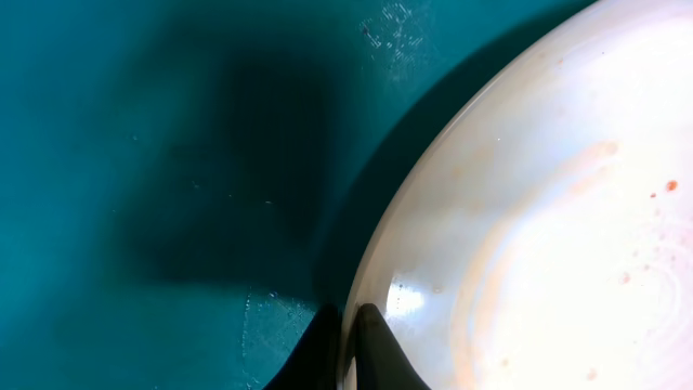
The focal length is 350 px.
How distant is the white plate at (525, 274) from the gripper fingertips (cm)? roughly 5.3 cm
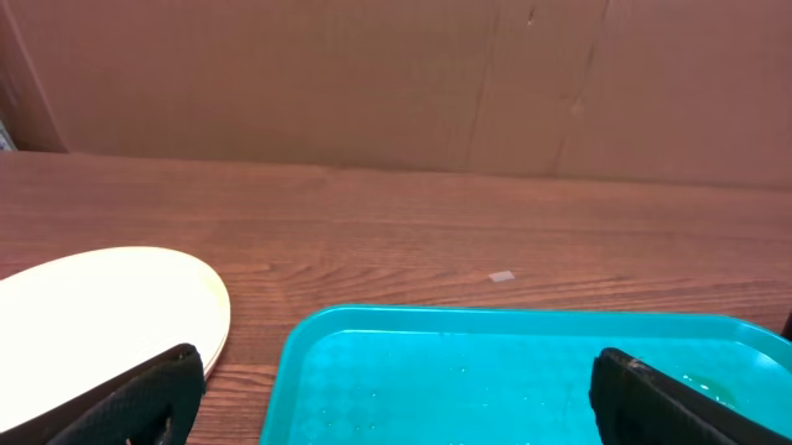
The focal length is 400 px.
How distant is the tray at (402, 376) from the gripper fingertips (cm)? roughly 20.9 cm
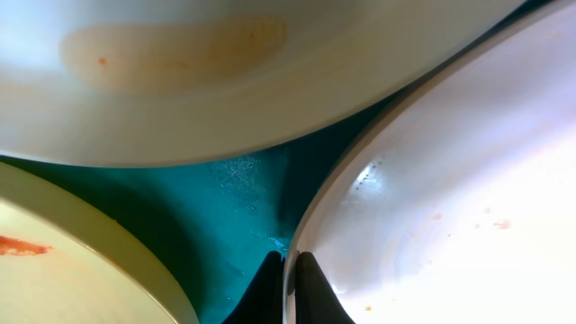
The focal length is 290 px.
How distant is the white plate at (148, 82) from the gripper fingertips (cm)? roughly 6.8 cm
